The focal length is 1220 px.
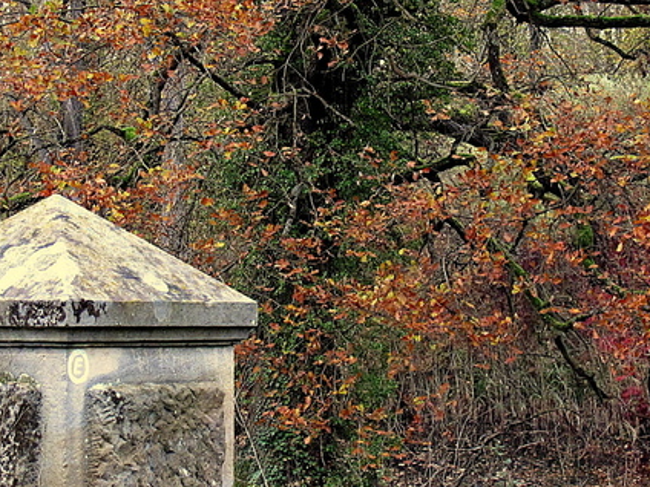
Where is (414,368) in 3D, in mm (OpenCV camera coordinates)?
(722, 1007, 9811)

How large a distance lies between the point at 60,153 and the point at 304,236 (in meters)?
2.00

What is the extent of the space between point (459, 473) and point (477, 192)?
86.3 inches

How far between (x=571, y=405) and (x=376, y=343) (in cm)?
328

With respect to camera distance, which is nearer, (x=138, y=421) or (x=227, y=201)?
(x=138, y=421)

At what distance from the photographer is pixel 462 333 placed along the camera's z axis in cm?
909

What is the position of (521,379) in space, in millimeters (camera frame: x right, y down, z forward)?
(1896, 1307, 11752)

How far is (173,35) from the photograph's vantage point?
7.82 meters

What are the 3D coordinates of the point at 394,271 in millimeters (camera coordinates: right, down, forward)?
(478, 195, 8378)

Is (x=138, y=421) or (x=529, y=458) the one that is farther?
(x=529, y=458)

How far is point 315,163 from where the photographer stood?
9149 millimetres

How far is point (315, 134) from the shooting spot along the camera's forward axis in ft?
30.5

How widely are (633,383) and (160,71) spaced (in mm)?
5060

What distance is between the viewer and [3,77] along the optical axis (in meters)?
7.78

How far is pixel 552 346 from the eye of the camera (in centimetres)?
1167

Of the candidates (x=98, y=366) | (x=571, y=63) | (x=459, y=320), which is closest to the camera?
(x=98, y=366)

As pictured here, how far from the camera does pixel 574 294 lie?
992cm

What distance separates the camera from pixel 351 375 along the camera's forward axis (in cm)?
905

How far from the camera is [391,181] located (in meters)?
8.84

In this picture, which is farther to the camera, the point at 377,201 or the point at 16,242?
the point at 377,201

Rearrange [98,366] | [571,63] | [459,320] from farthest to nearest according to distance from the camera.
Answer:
[571,63]
[459,320]
[98,366]

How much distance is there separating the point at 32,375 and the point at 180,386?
407mm

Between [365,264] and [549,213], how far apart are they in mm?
1542
